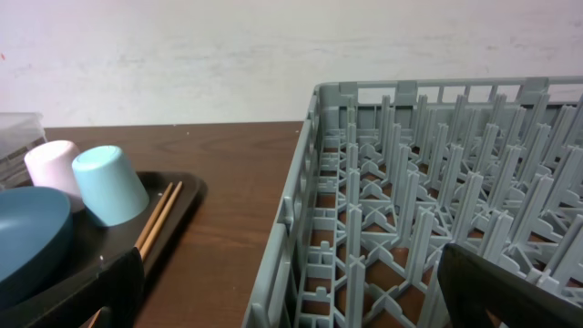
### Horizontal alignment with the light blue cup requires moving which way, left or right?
Left

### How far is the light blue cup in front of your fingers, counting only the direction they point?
Approx. 23.5 cm

